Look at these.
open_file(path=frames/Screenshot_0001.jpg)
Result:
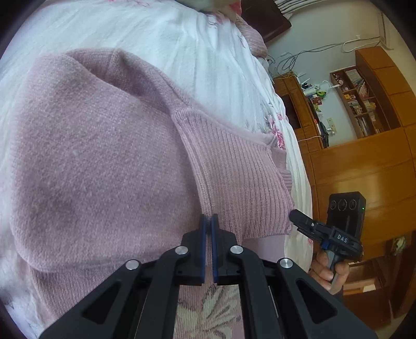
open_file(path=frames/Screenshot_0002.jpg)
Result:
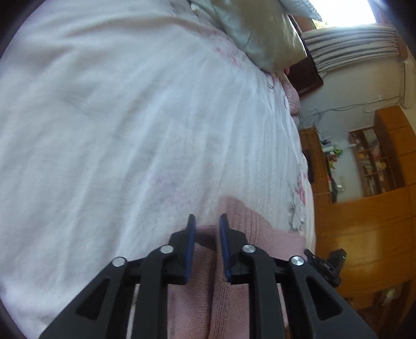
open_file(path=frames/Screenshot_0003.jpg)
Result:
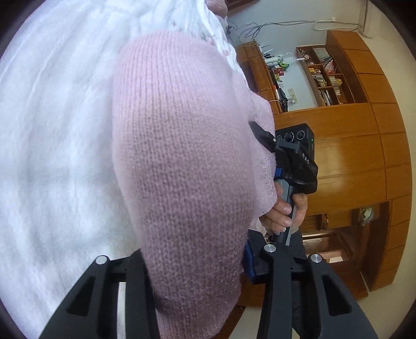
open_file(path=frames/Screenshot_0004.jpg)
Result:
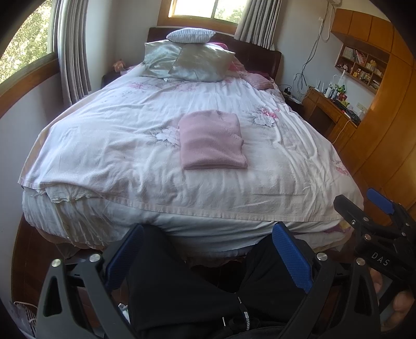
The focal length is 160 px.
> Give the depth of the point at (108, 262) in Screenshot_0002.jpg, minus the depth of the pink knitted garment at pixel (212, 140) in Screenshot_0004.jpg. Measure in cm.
-44.6
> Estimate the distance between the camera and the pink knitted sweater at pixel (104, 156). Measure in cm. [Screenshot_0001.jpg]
9.5
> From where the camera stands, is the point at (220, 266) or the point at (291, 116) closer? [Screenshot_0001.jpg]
point at (220, 266)
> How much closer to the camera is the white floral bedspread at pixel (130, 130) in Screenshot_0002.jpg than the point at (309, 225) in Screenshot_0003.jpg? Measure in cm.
146.0
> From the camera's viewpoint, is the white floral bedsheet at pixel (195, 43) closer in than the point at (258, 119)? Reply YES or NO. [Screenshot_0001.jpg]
YES
